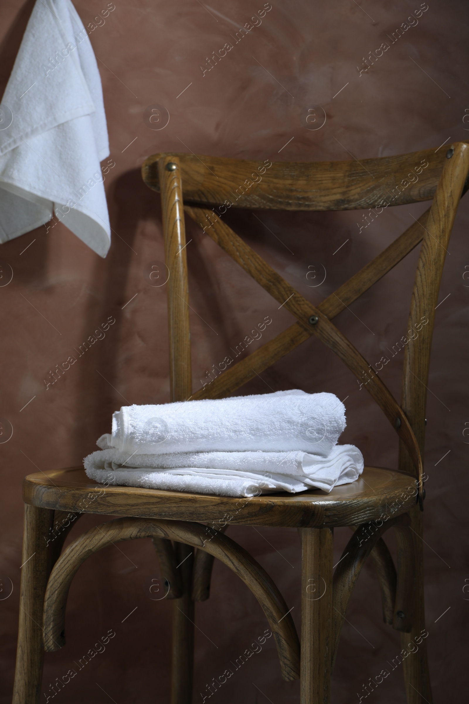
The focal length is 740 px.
Question: Would the curved chair support at <187, 537> go between two walls 15 centimetres apart? Reply YES or NO.
Answer: NO

Question: what is distance of the curved chair support at <187, 537> to the camera
Report lengths in cm.
Answer: 79.8 centimetres

Question: How far off is the white terry towel at <227, 470> from whoever took this picture in cm?
Answer: 80.3 centimetres

Question: how big is the stack of white towels lengthwise
Report lengths in cm.
Answer: 29.4 centimetres

Question: Report the longest visible dimension of the white terry towel at <227, 470>. Report lengths in cm.
Answer: 29.9 centimetres

